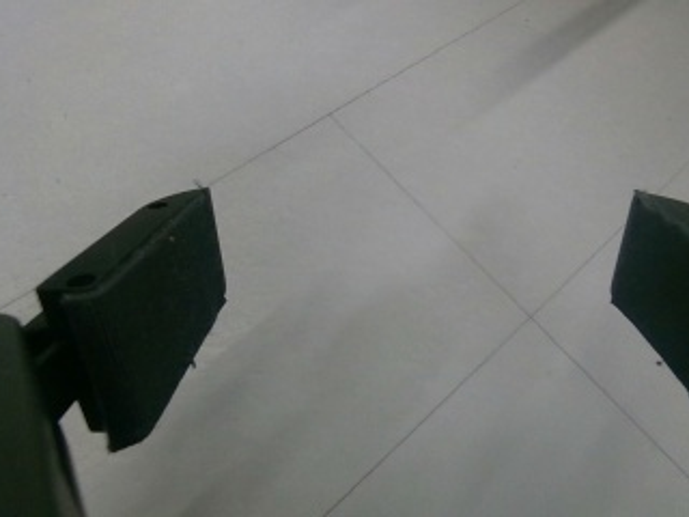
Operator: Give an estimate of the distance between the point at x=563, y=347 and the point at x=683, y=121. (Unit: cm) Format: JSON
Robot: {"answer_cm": 10.5}
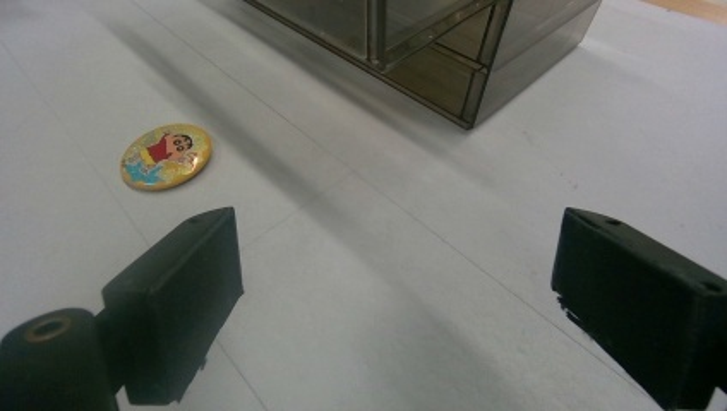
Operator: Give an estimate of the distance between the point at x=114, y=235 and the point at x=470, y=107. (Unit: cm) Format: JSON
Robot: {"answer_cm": 17.8}
